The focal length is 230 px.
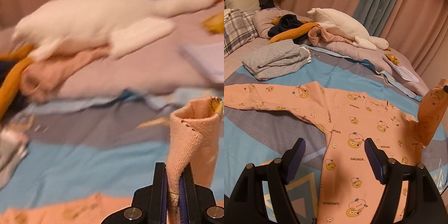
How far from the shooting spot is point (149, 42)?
0.683 metres

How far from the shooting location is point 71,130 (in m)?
0.576

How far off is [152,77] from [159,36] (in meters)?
0.218

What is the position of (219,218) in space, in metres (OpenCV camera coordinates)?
(0.036, 0.039, 0.069)

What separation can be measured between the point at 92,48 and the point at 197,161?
2.306ft

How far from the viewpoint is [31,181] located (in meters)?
0.484

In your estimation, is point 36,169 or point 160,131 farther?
point 36,169

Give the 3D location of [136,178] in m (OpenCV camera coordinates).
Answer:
(0.042, 0.120, 0.400)

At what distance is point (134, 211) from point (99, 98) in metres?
0.551

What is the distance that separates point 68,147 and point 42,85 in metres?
0.239

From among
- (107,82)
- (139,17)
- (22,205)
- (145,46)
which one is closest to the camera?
(22,205)

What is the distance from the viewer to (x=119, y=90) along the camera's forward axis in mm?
583

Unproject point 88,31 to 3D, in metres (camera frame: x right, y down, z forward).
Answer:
(-0.087, -0.259, 0.716)

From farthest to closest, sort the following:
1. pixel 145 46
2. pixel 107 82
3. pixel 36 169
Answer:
pixel 145 46 > pixel 107 82 > pixel 36 169

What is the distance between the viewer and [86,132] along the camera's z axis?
546 mm

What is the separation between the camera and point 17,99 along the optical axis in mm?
733

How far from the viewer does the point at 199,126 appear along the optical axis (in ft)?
0.340

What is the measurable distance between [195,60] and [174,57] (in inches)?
2.89

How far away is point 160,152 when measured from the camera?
1.380 feet

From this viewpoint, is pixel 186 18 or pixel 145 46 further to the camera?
pixel 186 18

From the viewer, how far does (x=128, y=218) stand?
7.7 cm

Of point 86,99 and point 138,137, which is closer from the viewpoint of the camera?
point 138,137

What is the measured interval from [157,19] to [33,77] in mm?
455
